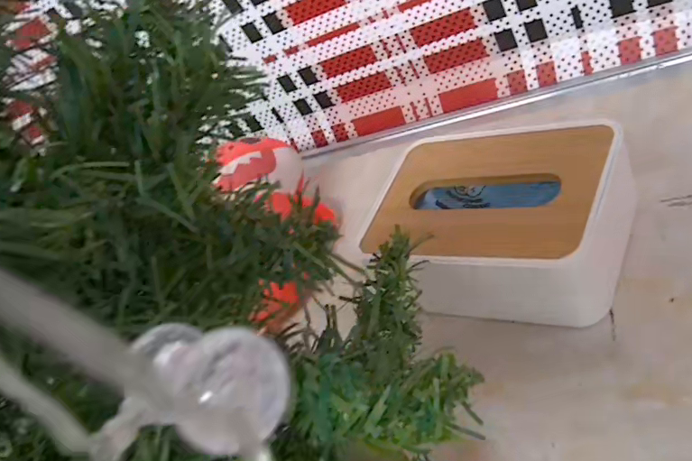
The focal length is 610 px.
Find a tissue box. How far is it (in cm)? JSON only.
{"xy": [504, 225], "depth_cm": 40.2}
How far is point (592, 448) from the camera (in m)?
0.341
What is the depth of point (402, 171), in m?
0.493
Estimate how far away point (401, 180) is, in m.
0.488
